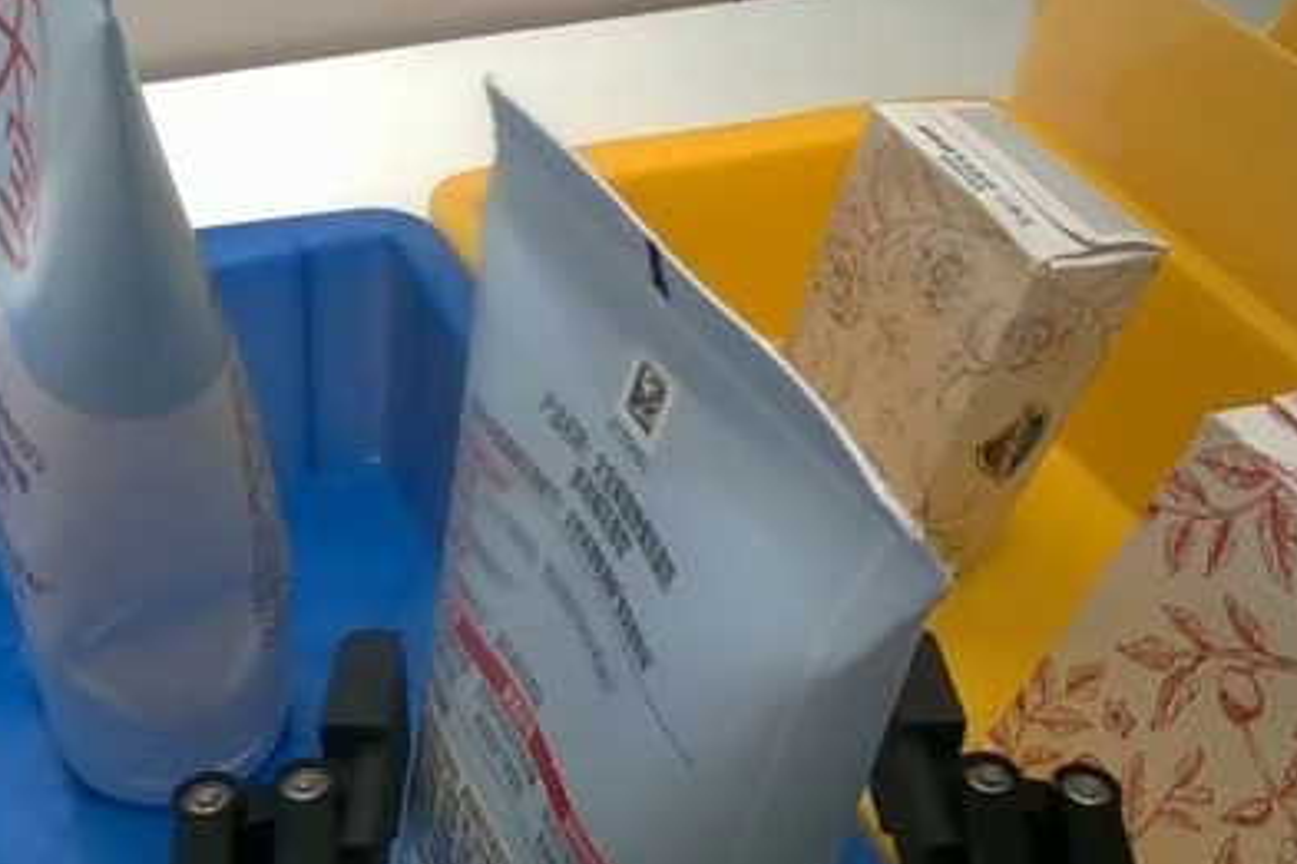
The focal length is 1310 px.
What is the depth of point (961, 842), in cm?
14.5
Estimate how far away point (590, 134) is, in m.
0.466
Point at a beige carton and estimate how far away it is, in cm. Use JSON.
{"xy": [977, 306], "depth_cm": 26.5}
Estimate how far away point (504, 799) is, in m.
0.157
